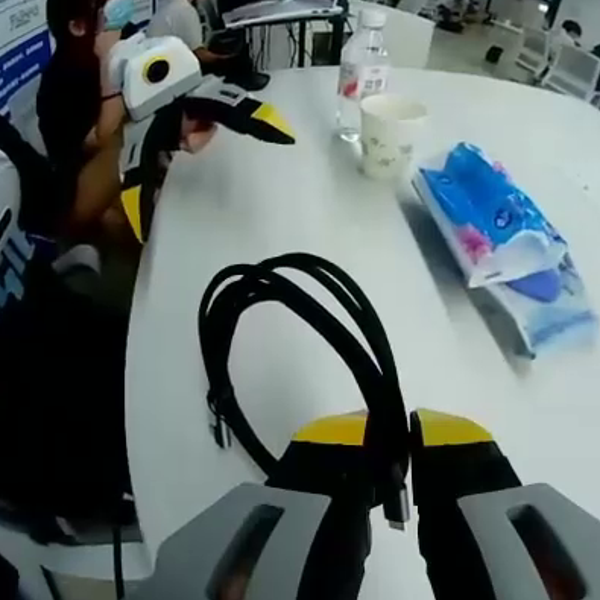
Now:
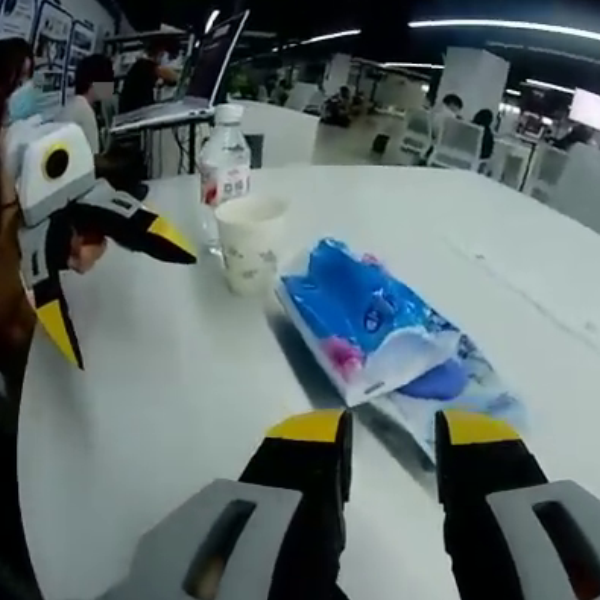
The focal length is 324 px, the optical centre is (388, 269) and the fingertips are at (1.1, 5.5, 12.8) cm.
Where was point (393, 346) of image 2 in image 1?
[518, 244]
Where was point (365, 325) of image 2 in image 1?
[495, 222]
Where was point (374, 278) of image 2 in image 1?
[502, 184]
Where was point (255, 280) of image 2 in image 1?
[390, 167]
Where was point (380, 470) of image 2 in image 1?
[480, 346]
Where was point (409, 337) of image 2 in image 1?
[531, 239]
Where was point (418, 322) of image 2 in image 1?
[540, 229]
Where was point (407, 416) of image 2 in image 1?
[513, 306]
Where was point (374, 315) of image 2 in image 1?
[505, 215]
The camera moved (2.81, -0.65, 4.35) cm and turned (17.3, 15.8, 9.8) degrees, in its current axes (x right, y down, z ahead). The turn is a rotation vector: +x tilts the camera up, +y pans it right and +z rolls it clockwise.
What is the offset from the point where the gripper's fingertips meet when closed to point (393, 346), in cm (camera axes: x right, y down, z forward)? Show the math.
In image 1: (518, 244)
Lens distortion: too large to triangulate
Estimated depth ≈ 19.1 cm
Right of the camera ≈ 0.3 cm
Down from the camera ≈ 4.7 cm
From the fingertips = (right, down, depth) - fingertips = (0.3, 4.7, 19.1) - (1.1, 5.5, 12.8) = (-0.8, -0.8, 6.3) cm
Would the fingertips close on that exact spot? no
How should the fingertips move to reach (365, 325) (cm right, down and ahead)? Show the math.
In image 1: (495, 222)
Lens distortion: too large to triangulate
Estimated depth ≈ 21.3 cm
Right of the camera = (x - centre x) × depth / focal length = (365 - 388) × 21.3 / 324 = -1.5 cm
Down from the camera = (y - centre y) × depth / focal length = (325 - 269) × 21.3 / 324 = 3.7 cm
From the fingertips = (right, down, depth) - fingertips = (-1.5, 3.7, 21.3) - (1.1, 5.5, 12.8) = (-2.6, -1.8, 8.5) cm
Would the fingertips close on that exact spot? no
